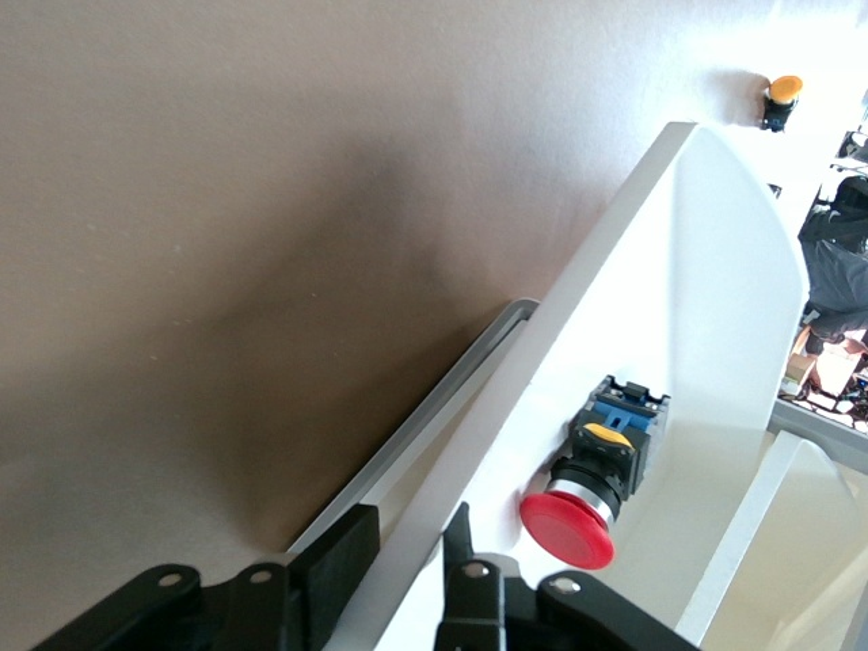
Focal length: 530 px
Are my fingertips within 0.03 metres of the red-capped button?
no

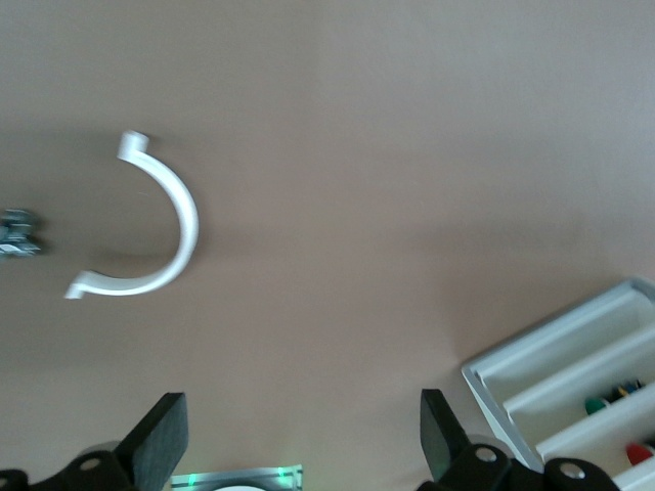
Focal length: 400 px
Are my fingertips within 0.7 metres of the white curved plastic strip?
yes

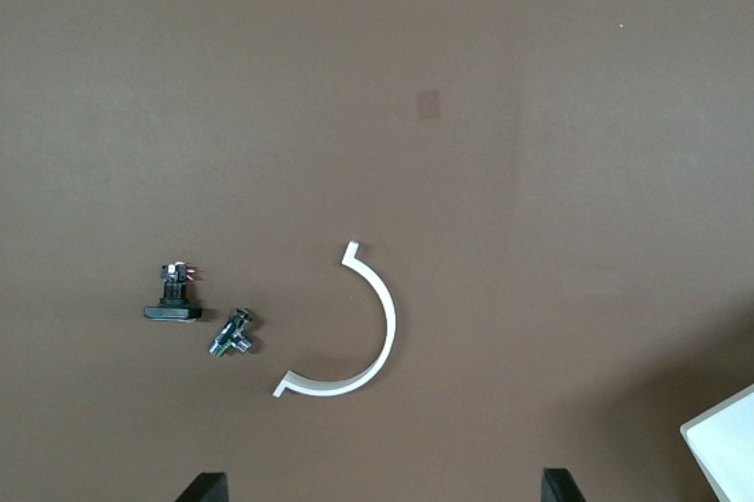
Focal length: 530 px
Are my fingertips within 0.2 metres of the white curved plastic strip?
no

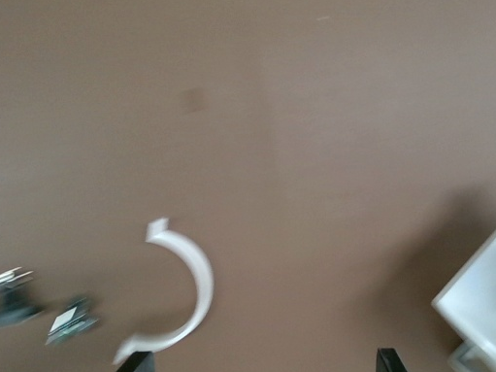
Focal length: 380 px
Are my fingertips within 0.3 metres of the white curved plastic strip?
no

